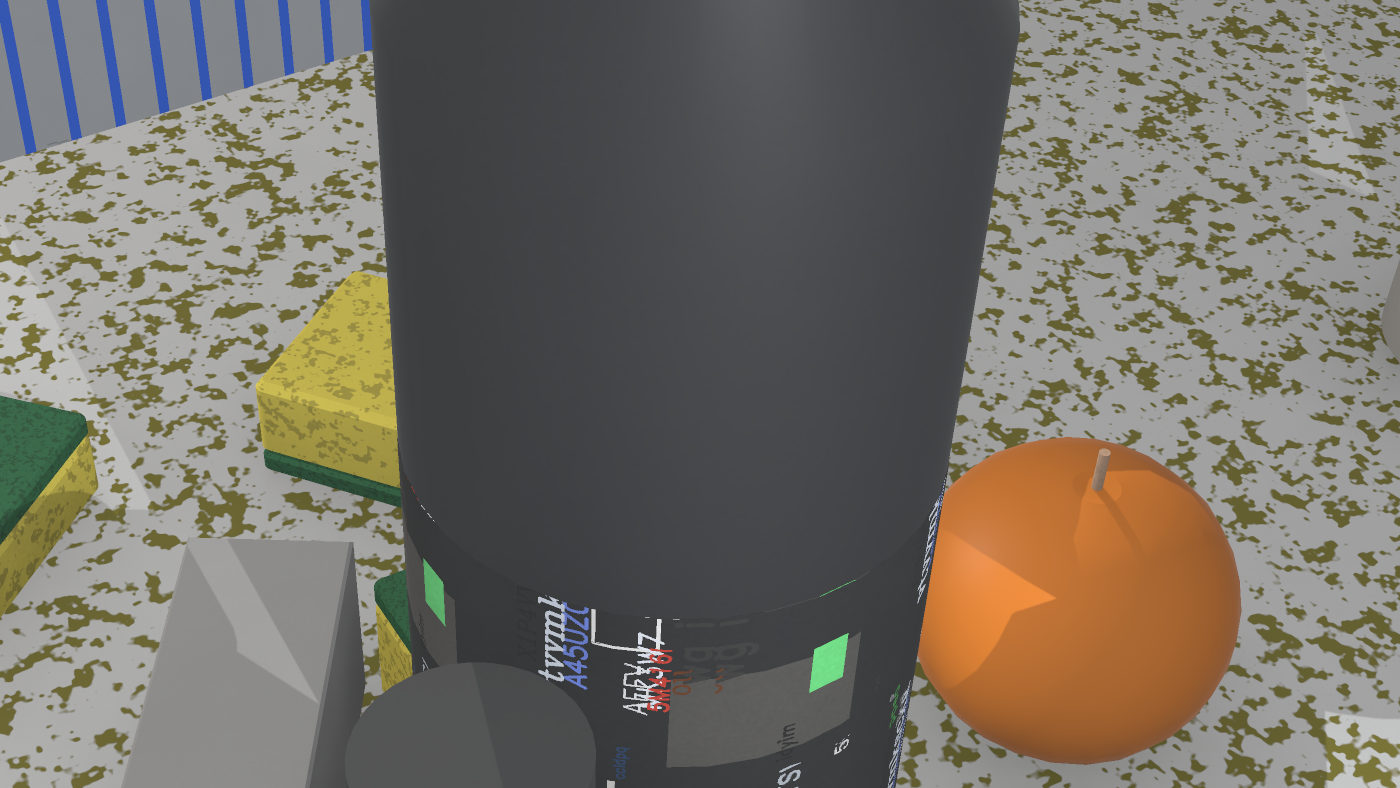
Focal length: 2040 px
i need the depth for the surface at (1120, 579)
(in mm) Around 434 millimetres
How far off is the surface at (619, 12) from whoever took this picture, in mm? Around 241 millimetres
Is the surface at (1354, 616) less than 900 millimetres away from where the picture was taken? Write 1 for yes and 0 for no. 1
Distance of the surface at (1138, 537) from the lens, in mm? Around 438 millimetres
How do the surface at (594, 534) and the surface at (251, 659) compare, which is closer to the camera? The surface at (594, 534)
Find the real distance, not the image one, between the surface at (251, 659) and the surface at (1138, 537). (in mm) Around 190 millimetres
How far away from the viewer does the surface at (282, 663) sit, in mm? Around 426 millimetres
